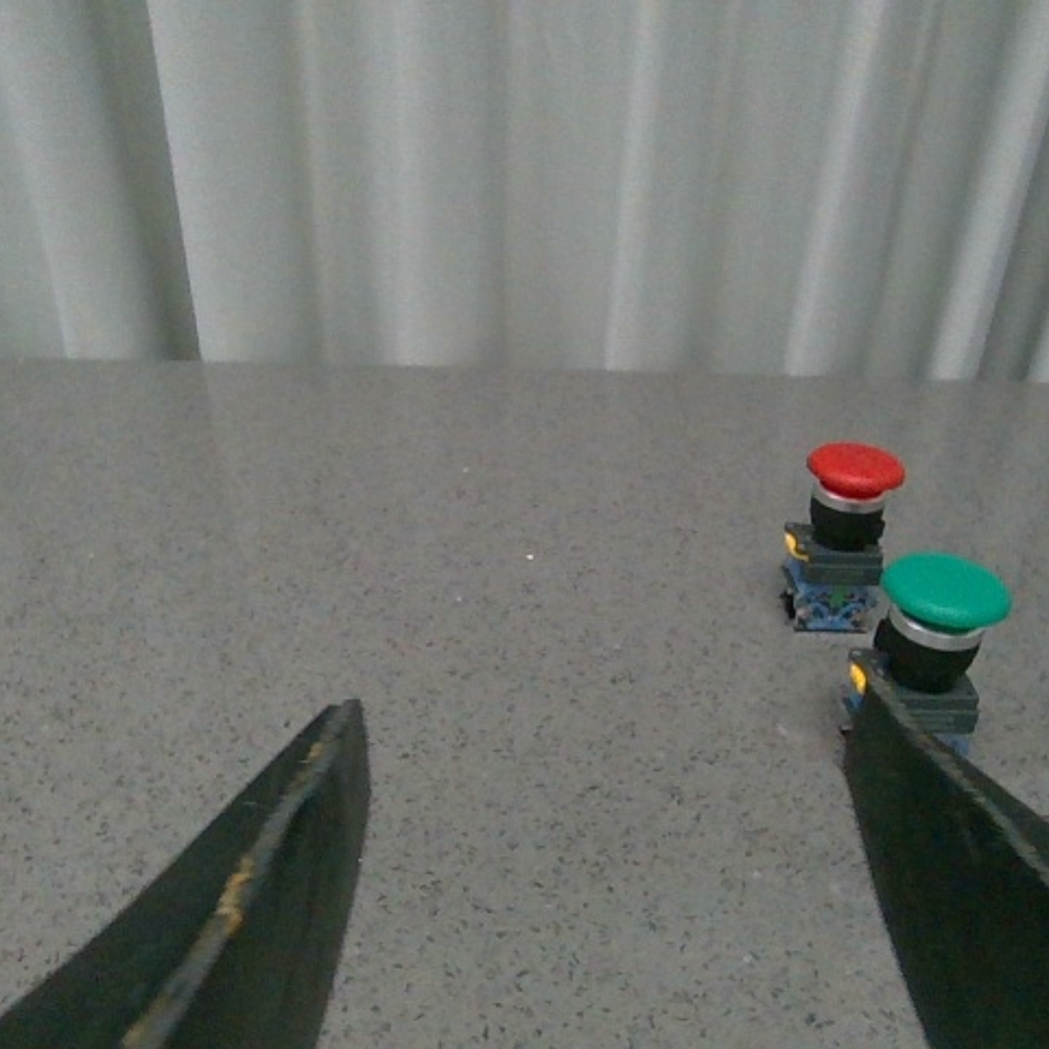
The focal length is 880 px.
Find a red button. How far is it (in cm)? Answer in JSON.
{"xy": [855, 470], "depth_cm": 34.6}
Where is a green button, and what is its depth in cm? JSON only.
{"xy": [947, 591], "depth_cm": 27.4}
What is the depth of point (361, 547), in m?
0.440
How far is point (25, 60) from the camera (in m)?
0.570
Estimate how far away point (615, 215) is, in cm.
62.2
